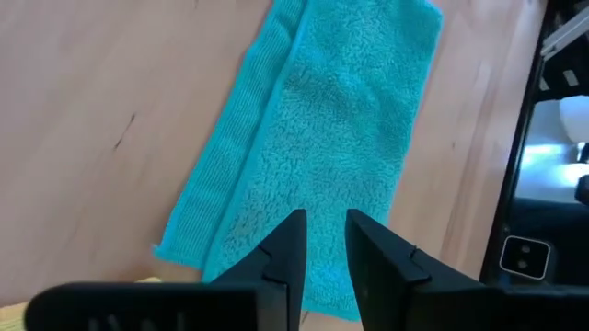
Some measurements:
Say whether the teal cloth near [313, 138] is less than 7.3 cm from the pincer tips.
No.
